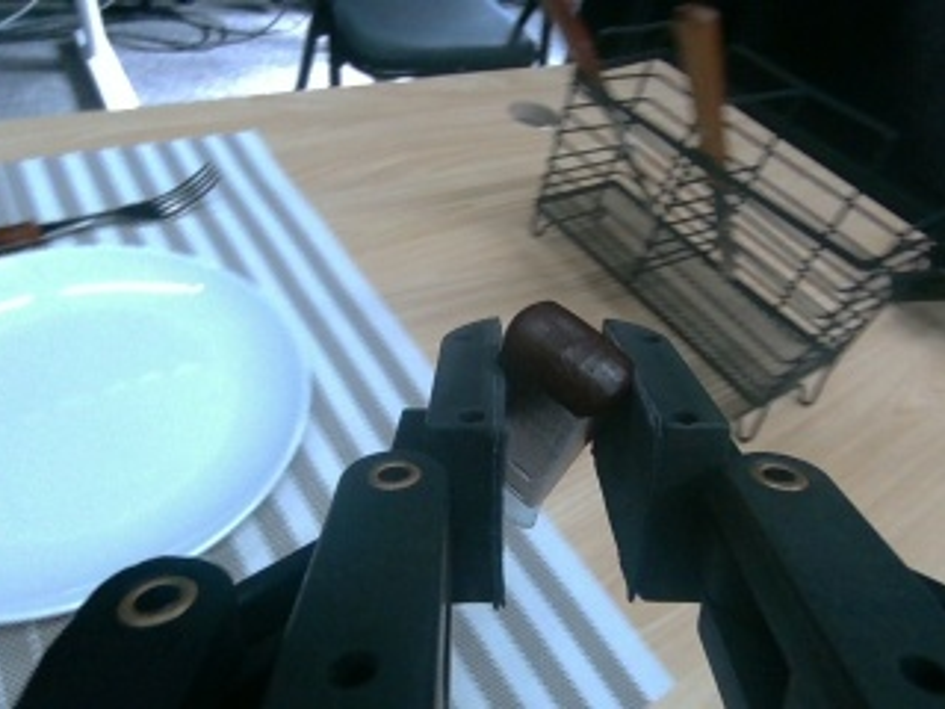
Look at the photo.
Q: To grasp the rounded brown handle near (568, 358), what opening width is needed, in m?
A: roughly 0.011 meters
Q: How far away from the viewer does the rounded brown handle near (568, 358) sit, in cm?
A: 9.1 centimeters or so.
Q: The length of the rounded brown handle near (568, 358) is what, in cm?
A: It measures roughly 1.9 centimeters.
